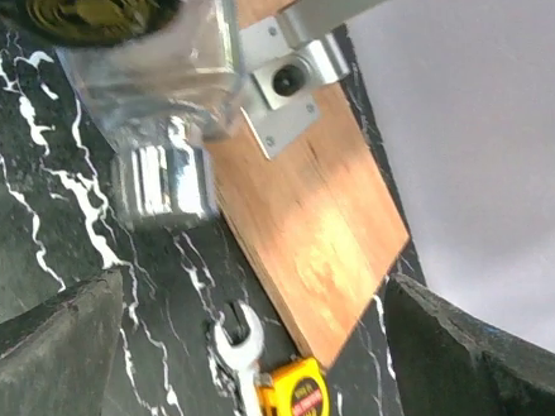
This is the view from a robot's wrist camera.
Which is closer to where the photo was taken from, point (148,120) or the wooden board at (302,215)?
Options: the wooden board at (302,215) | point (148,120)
point (148,120)
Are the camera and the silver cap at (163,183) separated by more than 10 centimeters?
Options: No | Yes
Yes
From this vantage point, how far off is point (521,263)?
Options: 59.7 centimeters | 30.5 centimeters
59.7 centimeters
